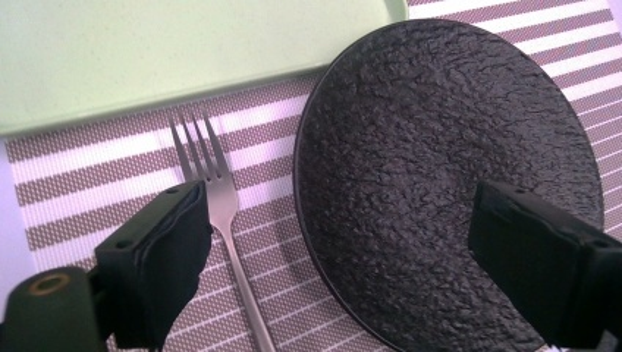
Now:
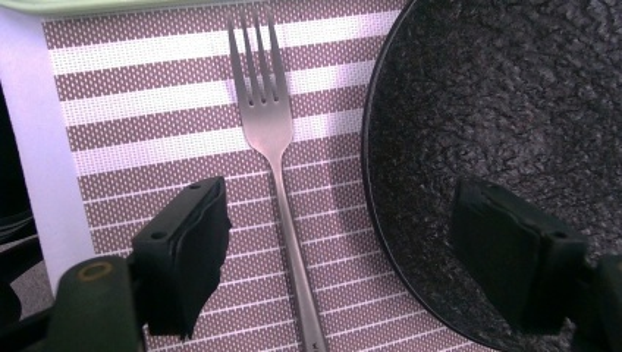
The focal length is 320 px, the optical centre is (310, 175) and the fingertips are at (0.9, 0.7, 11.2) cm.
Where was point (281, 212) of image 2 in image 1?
[236, 275]
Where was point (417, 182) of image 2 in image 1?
[350, 227]
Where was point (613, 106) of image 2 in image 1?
[492, 142]
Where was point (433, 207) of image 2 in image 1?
[369, 246]
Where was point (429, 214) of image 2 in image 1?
[366, 253]
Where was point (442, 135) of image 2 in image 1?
[364, 185]
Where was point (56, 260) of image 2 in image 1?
out of view
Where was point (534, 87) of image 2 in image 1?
[429, 136]
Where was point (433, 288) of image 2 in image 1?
[383, 319]
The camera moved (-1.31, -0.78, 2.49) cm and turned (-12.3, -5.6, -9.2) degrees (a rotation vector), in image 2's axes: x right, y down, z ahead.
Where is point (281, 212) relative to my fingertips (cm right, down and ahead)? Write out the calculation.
In image 1: (236, 275)
Lens distortion: small
With the camera's turn undone = (236, 275) rotated by (12.3, 5.6, 9.2) degrees = (262, 193)
Disparity in x = 262 - 281 = -19 px
Pixels from centre = 262 - 310 = -48 px
Depth = (focal length * move right - pixels from centre * move ahead) / disparity = (320 * (-1.31) - (-48) * 2.49) / (-19) = (-419.2 - (-119.52)) / (-19) = -299.68 / (-19) = 15.8 cm
Right of the camera = (x - centre x) * depth / focal length = (281 - 310) * 15.8 / 320 = -1.4 cm
Down from the camera = (y - centre y) * depth / focal length = (212 - 175) * 15.8 / 320 = 1.8 cm
Offset = (right, down, depth) - fingertips = (-1.4, 1.8, 15.8) - (0.9, 0.7, 11.2) = (-2.3, 1.1, 4.6) cm
Would the fingertips close on that exact spot? no
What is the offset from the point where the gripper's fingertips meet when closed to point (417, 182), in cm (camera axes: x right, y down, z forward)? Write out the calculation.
In image 1: (350, 227)
Lens distortion: small
With the camera's turn undone = (350, 227) rotated by (12.3, 5.6, 9.2) degrees = (378, 167)
Disparity in x = 378 - 417 = -39 px
Pixels from centre = 378 - 310 = 68 px
Depth = (focal length * move right - pixels from centre * move ahead) / disparity = (320 * (-1.31) - 68 * 2.49) / (-39) = (-419.2 - 169.32) / (-39) = -588.52 / (-39) = 15.1 cm
Right of the camera = (x - centre x) * depth / focal length = (417 - 310) * 15.1 / 320 = 5.0 cm
Down from the camera = (y - centre y) * depth / focal length = (182 - 175) * 15.1 / 320 = 0.3 cm
Offset = (right, down, depth) - fingertips = (5.0, 0.3, 15.1) - (0.9, 0.7, 11.2) = (4.1, -0.4, 3.9) cm
Would the fingertips close on that exact spot? no
